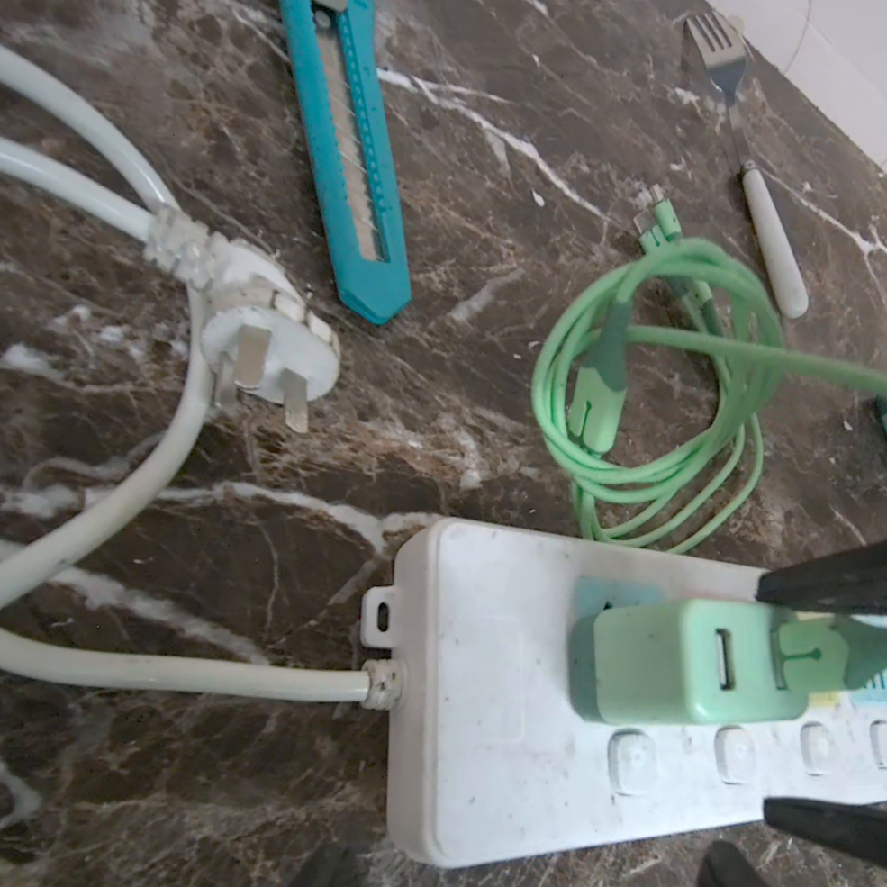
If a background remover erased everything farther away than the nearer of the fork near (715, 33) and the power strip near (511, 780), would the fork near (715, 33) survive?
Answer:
no
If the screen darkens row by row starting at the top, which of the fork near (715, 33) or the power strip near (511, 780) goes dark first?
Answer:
the fork
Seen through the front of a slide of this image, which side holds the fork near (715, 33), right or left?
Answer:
right
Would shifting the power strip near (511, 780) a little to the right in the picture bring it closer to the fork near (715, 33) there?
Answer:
yes
